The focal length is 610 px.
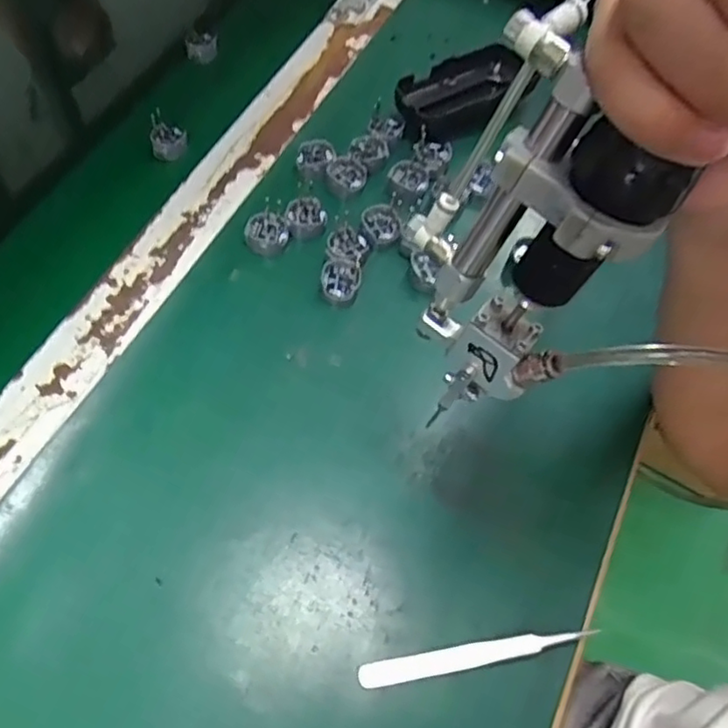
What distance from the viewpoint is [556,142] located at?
20.5 centimetres

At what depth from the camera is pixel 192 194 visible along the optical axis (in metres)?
0.451

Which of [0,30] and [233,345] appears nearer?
[233,345]

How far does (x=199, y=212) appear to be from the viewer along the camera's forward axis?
1.440 ft

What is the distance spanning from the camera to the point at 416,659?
283mm

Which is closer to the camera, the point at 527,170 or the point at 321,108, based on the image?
the point at 527,170

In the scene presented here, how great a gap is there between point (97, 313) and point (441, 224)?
239mm

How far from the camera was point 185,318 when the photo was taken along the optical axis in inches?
15.04

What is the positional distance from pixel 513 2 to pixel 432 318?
1.571 feet

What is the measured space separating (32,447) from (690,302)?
326mm

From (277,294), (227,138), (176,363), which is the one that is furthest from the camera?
(227,138)

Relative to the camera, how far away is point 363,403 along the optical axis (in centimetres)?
36.2

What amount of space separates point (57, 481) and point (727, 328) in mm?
321

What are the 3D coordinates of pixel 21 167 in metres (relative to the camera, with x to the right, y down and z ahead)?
(-0.648, -0.364, 1.113)

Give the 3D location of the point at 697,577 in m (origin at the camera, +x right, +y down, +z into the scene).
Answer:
(0.528, 0.355, 1.054)

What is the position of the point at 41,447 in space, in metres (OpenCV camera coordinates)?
(-0.184, 0.048, 0.322)

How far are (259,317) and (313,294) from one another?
0.040 metres

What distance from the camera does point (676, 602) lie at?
1067 millimetres

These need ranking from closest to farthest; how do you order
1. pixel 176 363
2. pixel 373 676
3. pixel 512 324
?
pixel 512 324, pixel 373 676, pixel 176 363

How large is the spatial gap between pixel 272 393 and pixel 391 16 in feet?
1.362

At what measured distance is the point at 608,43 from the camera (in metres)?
0.171

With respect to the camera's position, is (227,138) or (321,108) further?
(321,108)

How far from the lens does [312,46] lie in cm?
55.7
